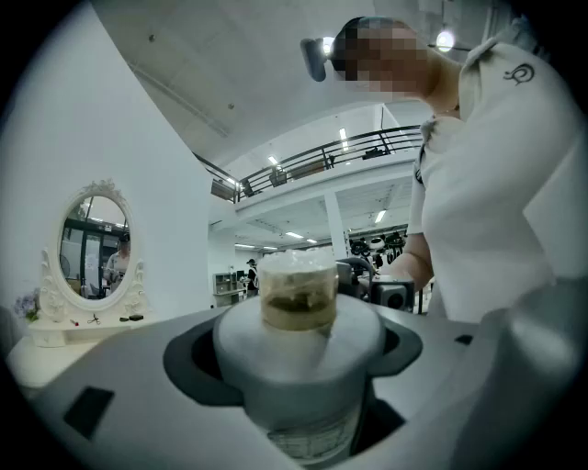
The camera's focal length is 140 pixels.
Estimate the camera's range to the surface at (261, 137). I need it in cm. ~354.7cm
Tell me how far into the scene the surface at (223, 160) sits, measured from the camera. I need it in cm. ~403.0cm
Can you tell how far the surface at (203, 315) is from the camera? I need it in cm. ~7.2cm
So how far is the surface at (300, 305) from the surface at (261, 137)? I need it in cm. ~466.5cm
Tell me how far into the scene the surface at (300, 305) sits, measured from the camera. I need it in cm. ~6.9cm
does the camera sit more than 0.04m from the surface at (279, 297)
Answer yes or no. Yes
